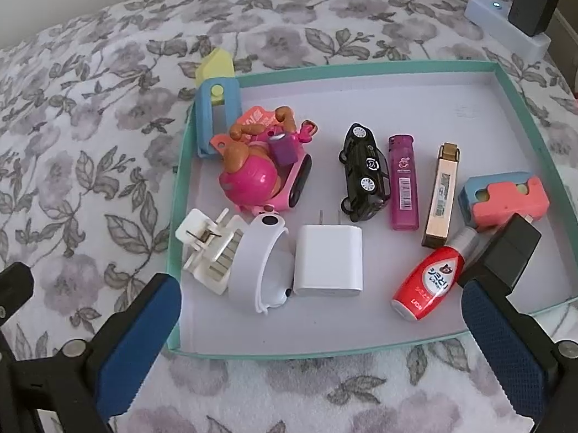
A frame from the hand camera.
Distance, the black adapter seen at (x=528, y=6) to the gold harmonica seen at (x=443, y=197)?
Answer: 0.268 m
Pick the nearer of the white clip and the teal-rimmed white tray.
Answer: the white clip
I'm trying to tell which is farther from the camera, the black box or the purple lighter.
Answer: the purple lighter
Please work out how wide the white plug is.
Answer: 0.042 m
Compare the depth of the red-and-white tube and the black adapter; which is closer to the camera?
Answer: the red-and-white tube
